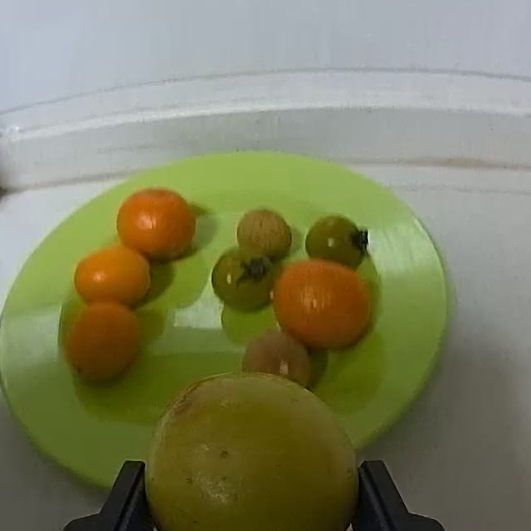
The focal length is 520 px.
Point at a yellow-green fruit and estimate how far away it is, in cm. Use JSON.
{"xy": [252, 469], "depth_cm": 9.5}
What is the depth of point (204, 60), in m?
0.298
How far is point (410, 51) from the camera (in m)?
0.276
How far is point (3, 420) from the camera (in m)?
0.231
